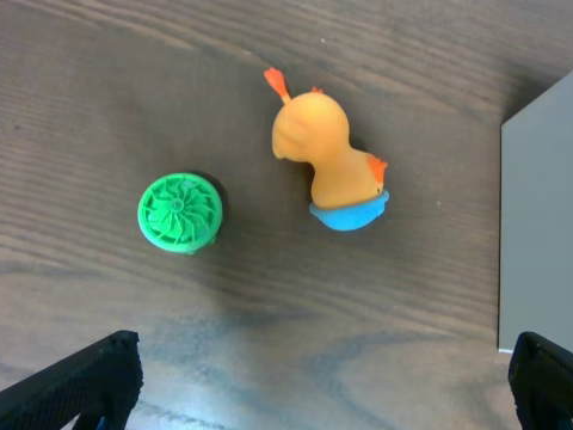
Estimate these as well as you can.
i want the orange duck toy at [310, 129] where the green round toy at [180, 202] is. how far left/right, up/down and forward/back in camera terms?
Left: 8.2 cm, down: 4.7 cm, back: 0.6 cm.
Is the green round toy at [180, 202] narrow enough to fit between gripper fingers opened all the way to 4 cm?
No.
